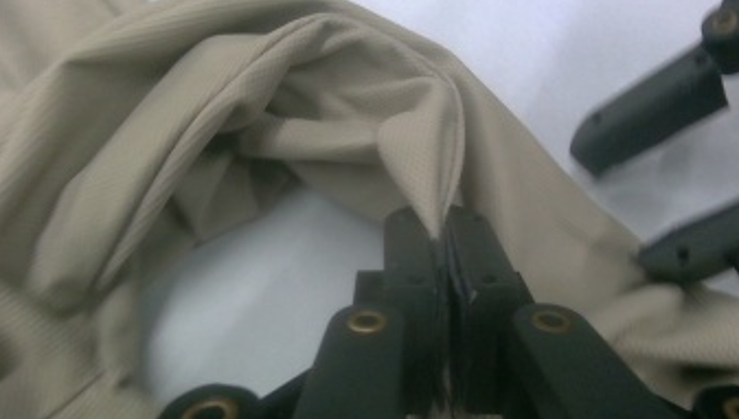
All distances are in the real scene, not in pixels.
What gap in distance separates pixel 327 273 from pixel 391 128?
43 mm

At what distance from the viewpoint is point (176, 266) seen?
0.133m

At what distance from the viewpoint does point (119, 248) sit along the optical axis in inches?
4.57

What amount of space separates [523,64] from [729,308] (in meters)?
0.109

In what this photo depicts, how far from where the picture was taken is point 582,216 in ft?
0.412

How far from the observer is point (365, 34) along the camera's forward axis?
0.407 feet

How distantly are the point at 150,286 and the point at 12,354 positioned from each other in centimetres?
3.2

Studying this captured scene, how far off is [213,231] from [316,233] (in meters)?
0.029

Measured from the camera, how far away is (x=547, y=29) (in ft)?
0.617

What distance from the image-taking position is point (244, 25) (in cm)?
13.0

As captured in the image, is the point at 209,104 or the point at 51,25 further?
the point at 51,25

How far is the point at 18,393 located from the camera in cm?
10.8

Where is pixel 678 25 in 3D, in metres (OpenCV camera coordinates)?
(0.128, -0.076, 0.192)

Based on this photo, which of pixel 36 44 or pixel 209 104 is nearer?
pixel 209 104

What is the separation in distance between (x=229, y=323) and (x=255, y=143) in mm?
50

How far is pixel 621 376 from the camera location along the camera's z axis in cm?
5.8

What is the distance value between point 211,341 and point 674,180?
15.2cm

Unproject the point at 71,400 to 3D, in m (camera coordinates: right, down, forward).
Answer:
(-0.070, 0.045, 0.113)

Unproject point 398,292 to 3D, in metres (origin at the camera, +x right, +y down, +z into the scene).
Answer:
(0.005, 0.014, 0.079)

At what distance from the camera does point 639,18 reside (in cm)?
19.4

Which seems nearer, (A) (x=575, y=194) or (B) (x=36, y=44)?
(A) (x=575, y=194)
